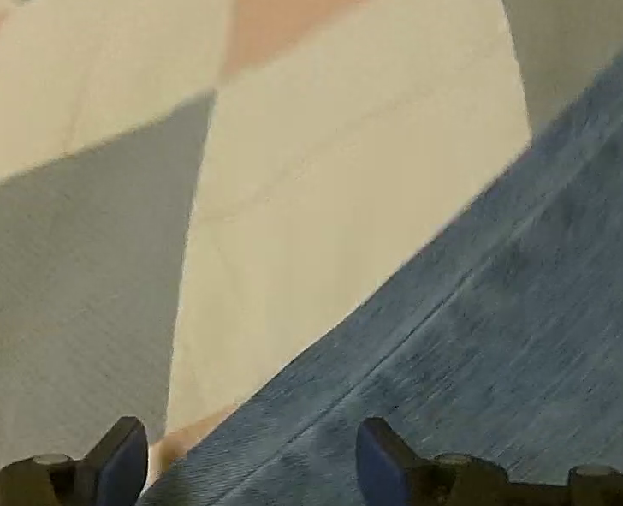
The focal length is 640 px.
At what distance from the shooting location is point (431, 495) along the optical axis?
9.6cm

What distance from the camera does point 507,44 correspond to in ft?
0.694

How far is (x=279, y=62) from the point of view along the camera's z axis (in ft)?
0.744

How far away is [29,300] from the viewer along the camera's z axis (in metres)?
0.198

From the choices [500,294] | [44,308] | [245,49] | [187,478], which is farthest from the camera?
[245,49]

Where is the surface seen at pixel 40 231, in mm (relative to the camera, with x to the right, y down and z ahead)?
(-94, -8, 210)

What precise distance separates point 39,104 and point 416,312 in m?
0.178

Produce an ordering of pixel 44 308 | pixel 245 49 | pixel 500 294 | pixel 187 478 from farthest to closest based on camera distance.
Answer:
pixel 245 49, pixel 44 308, pixel 500 294, pixel 187 478

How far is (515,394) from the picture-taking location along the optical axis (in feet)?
0.481

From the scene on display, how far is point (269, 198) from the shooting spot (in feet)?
0.655

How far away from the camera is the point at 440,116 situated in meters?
0.202

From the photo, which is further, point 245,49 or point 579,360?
point 245,49

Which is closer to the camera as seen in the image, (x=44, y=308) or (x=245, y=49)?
(x=44, y=308)

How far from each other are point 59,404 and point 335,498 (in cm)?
9.7

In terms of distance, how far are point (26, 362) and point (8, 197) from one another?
0.223ft

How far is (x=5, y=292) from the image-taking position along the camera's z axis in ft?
0.656

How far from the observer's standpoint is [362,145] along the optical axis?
20.3 cm

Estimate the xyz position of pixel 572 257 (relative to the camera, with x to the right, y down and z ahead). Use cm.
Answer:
(6.9, 0.1, 15.9)

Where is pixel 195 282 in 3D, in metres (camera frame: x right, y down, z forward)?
(-0.035, 0.009, 0.191)

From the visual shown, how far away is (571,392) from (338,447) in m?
0.060

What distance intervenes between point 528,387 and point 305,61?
0.138 meters

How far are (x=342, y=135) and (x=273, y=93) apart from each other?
3.3cm
